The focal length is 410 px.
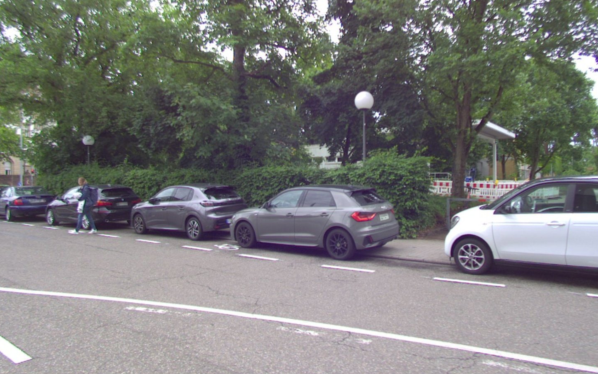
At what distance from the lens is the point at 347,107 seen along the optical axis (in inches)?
570

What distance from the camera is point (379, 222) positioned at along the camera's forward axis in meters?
7.97

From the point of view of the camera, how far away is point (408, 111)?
12946 millimetres

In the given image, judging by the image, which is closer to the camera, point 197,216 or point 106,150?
point 197,216

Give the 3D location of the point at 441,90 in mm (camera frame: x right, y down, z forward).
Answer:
(5436, -3565, 15456)

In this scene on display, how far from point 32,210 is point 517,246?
1756 cm

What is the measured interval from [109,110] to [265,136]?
9832mm

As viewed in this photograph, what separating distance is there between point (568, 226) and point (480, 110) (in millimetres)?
12775

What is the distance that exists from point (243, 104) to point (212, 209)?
16.4 ft

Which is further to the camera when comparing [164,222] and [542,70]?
[542,70]

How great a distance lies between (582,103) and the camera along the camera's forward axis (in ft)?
124

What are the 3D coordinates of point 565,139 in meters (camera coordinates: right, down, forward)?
(25.73, -4.48, 39.11)

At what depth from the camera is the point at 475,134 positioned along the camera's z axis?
43.7 ft

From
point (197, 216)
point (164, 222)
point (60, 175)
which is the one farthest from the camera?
point (60, 175)

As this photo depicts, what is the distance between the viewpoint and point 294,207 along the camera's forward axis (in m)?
8.64

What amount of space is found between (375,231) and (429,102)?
7561 mm

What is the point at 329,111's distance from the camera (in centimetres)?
1608

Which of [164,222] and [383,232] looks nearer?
[383,232]

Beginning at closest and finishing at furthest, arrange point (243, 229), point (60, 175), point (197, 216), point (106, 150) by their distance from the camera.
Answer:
point (243, 229)
point (197, 216)
point (60, 175)
point (106, 150)

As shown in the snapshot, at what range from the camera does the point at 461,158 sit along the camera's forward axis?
44.8ft

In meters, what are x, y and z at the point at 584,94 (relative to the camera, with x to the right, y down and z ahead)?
(27.60, -8.67, 39.10)

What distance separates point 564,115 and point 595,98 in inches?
239

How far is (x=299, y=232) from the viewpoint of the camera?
841 cm
